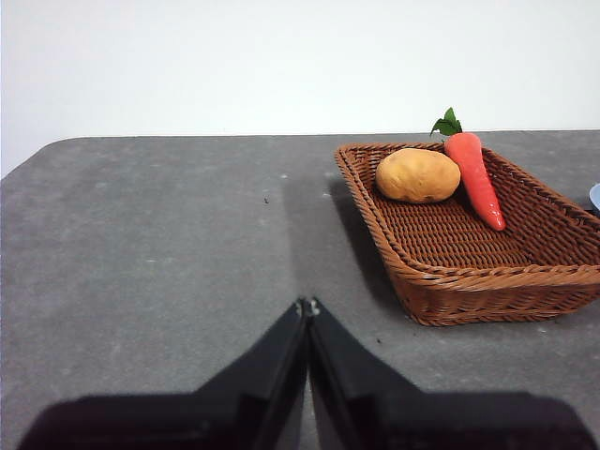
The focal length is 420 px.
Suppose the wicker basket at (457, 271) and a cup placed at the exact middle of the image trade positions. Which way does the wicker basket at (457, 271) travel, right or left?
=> left
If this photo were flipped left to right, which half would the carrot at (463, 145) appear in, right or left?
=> left
